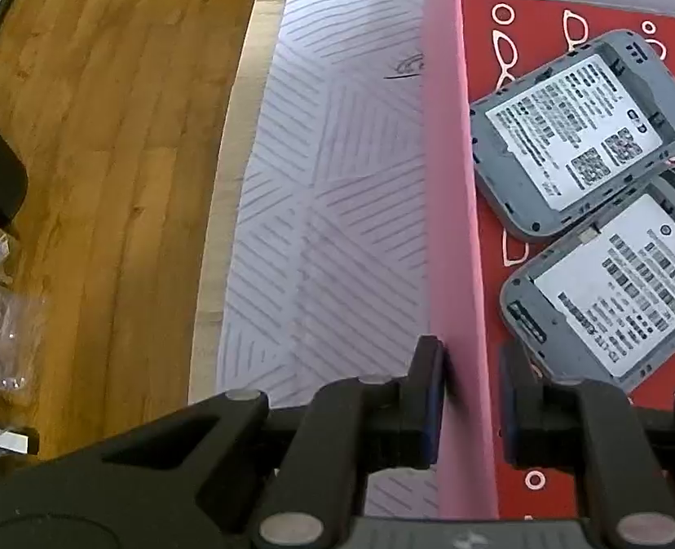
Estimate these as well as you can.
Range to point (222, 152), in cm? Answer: 23.4 cm
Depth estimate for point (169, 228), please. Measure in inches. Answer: 39.3 in
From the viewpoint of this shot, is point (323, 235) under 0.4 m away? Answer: Yep
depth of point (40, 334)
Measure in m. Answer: 0.966 m
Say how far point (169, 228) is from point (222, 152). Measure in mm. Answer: 802 mm
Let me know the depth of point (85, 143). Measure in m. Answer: 1.073 m
